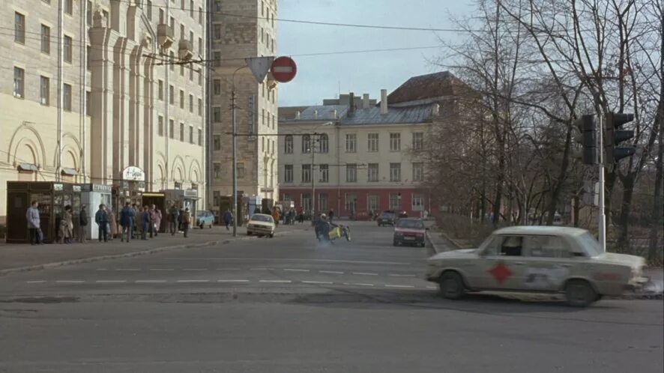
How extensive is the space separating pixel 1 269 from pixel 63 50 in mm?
20908

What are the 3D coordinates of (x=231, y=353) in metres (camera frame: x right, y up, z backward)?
(-1.14, -1.91, -7.91)

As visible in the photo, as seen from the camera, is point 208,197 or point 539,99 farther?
point 208,197

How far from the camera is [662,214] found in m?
12.4

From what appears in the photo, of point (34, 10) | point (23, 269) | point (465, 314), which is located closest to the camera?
point (465, 314)

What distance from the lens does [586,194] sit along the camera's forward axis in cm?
1588

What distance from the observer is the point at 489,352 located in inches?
308

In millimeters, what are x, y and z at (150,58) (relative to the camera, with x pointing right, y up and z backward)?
(-12507, 8794, -47812)

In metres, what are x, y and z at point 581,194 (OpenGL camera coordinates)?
(7.54, -0.24, -21.02)

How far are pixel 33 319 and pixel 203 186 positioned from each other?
173 feet

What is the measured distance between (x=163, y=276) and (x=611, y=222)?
1221 centimetres

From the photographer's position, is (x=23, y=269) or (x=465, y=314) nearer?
(x=465, y=314)

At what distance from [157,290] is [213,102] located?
61.7 meters

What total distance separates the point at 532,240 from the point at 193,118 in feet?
166

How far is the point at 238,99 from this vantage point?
74.6 m

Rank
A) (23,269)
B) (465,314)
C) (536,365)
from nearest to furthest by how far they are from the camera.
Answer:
(536,365), (465,314), (23,269)

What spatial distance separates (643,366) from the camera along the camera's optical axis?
6.74m

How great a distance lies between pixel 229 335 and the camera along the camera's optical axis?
30.0 ft

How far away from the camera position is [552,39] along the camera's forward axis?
2108 centimetres

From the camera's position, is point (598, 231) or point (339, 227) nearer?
point (598, 231)

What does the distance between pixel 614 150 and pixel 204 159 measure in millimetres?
53089

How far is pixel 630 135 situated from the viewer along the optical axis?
44.2 ft

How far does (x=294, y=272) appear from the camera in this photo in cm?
1900
